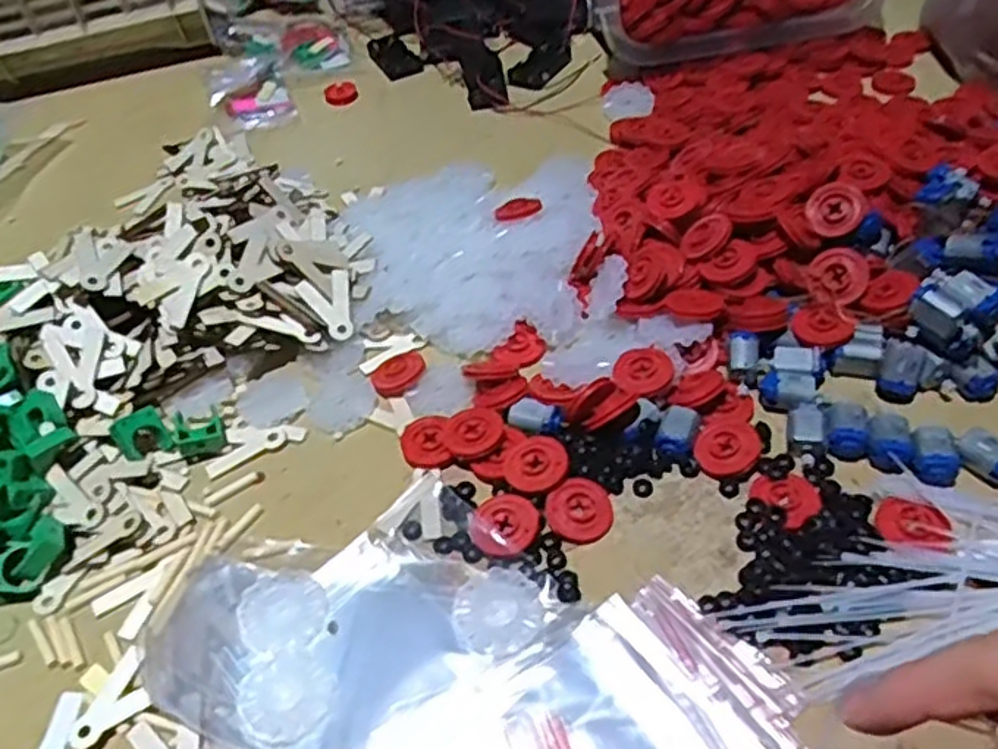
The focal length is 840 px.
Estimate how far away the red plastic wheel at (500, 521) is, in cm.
40.7
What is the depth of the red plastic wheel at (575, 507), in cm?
41.5
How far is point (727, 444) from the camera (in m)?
0.424
